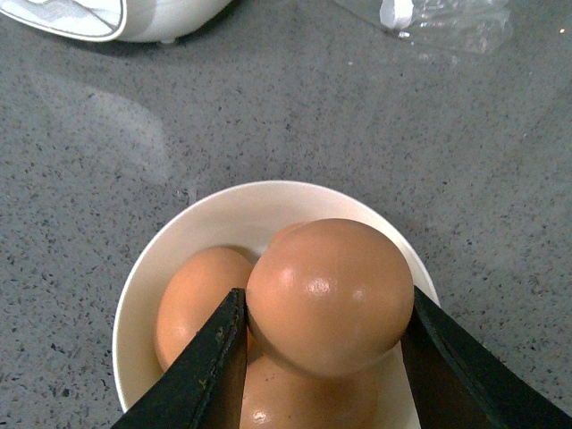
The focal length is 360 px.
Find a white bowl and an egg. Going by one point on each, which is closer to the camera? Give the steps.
White bowl: at (241, 216), depth ≈ 16.0 cm
Egg: at (331, 288), depth ≈ 8.1 cm
Depths: 8.1 < 16.0
Closer to the camera: egg
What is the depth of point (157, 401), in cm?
6.1
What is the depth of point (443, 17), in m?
0.292
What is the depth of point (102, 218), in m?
0.200
